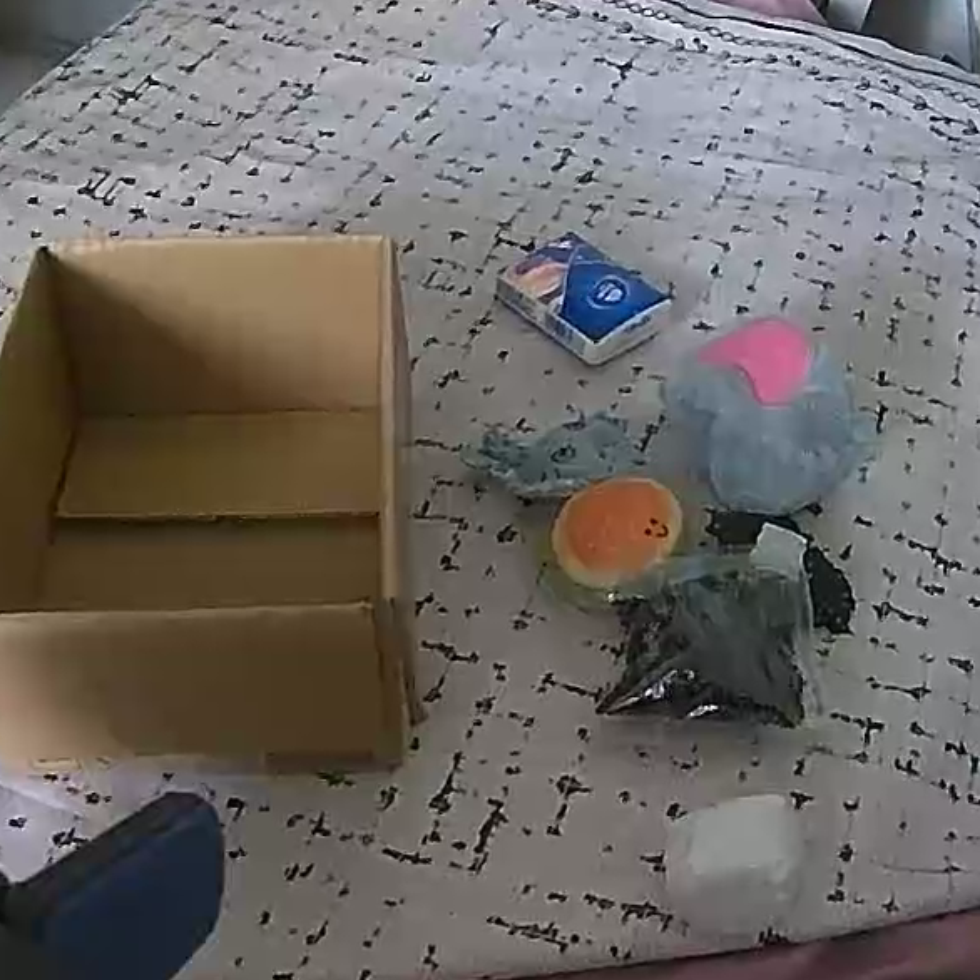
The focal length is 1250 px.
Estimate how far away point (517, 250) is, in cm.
65.9
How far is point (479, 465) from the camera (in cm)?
53.0
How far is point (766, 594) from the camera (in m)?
0.477
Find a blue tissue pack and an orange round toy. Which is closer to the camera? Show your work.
Blue tissue pack: at (567, 285), depth: about 59.9 cm
Orange round toy: at (614, 527), depth: about 48.7 cm
Depths: 48.7 < 59.9
Answer: orange round toy
